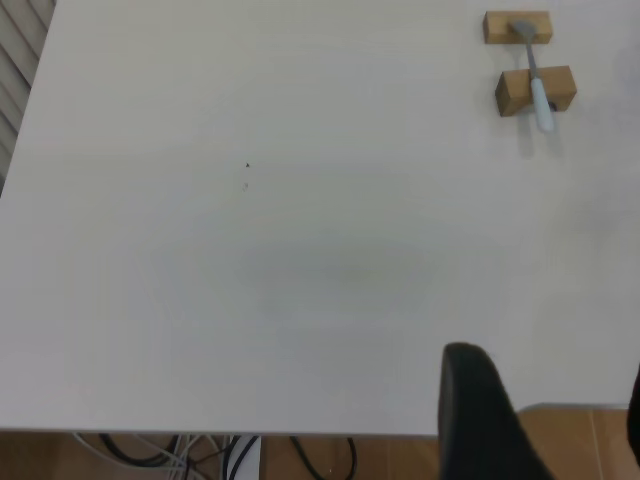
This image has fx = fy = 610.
<question>Could you estimate how far the spoon near (535,75) is from the camera? Reply in plain English.</question>
<answer>Around 55.3 centimetres.</answer>
<question>Can you tell how far pixel (368,382) is from the camera? Reply in plain English.</question>
<answer>Around 47.1 centimetres.</answer>
<question>pixel (152,54) vs pixel (195,415), which is further away
Reply in plain English.</question>
<answer>Pixel (152,54), by depth.</answer>
<question>Which lies at the greater depth: pixel (49,357) or pixel (591,423)? Reply in plain English.</question>
<answer>Pixel (591,423).</answer>
<question>Give me the range from the camera to pixel (430,256). Reply in plain English.</question>
<answer>51.4 centimetres from the camera.</answer>
